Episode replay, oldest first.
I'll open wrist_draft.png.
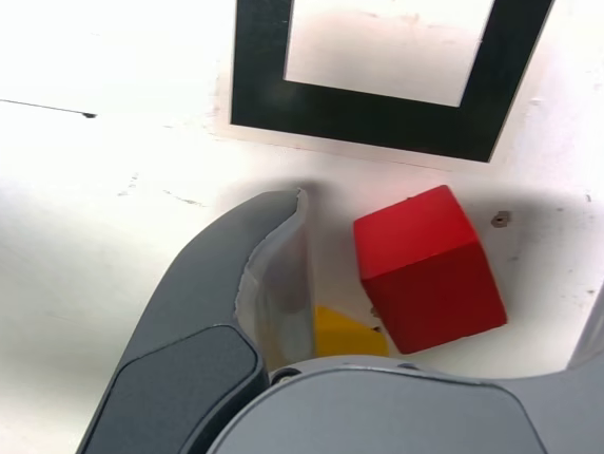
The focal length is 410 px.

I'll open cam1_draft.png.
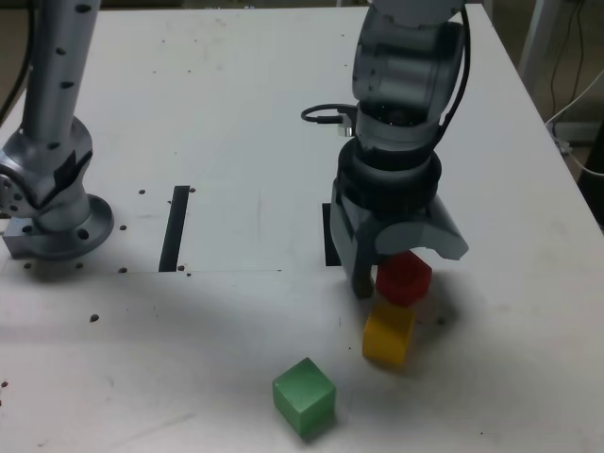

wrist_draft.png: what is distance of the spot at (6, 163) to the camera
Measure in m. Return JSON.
{"value_m": 0.163}
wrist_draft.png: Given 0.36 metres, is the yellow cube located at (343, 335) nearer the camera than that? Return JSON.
{"value": true}
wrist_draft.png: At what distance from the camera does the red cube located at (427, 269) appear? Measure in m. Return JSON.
{"value_m": 0.130}
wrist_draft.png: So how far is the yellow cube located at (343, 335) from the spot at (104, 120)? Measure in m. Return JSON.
{"value_m": 0.136}
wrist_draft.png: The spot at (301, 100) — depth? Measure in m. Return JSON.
{"value_m": 0.145}
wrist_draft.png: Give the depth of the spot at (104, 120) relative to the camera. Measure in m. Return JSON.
{"value_m": 0.152}
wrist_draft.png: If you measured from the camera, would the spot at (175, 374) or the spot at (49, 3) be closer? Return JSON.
{"value": "spot at (175, 374)"}
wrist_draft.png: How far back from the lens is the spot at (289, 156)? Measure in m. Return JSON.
{"value_m": 0.156}
